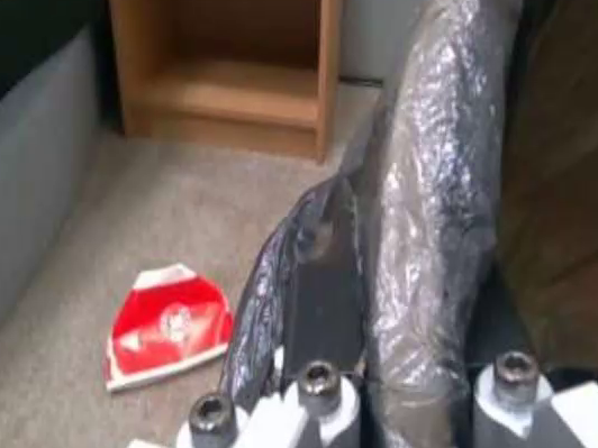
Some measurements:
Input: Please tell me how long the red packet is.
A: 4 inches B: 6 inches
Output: B: 6 inches
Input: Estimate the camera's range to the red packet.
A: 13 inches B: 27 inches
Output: B: 27 inches
